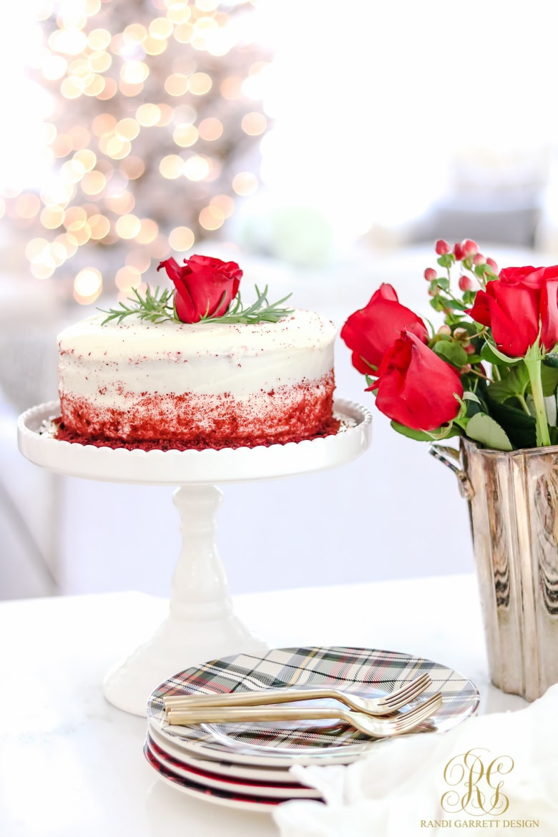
Estimate the physical length of the gold fork at [310, 715] from the picture. Answer in millimetres. Digits only. -> 172
How long is the plaid dessert plate at [302, 674] please? Answer in millimetres. Digits only. -> 224
Give the 3D distance separating the plaid dessert plate at [302, 674] and the gold fork at [310, 715]. Answer in millimetres. Digits only. -> 82
